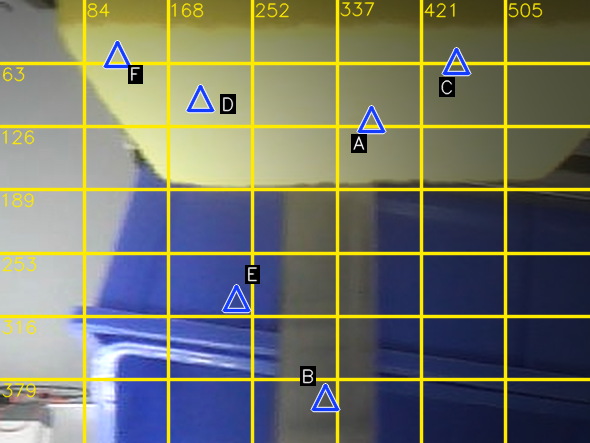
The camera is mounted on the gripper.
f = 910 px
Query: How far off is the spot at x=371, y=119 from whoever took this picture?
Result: Seen from the camera, the spot at x=371, y=119 lies at a depth of 9.1 cm.
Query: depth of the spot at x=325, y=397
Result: Relative to the camera, the spot at x=325, y=397 sits at a depth of 57.2 cm.
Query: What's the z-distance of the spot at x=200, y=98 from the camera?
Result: The range from the camera to the spot at x=200, y=98 is 8.6 cm.
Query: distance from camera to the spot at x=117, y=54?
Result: Looking through the camera, the spot at x=117, y=54 is about 7.9 cm away.
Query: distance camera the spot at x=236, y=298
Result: The distance from the camera to the spot at x=236, y=298 is 67.8 cm.
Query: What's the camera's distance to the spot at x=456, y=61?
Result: The picture puts the spot at x=456, y=61 at a depth of 7.8 cm.
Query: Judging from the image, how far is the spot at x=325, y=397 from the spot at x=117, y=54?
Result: The spot at x=325, y=397 and the spot at x=117, y=54 sit about 50.9 cm from each other.
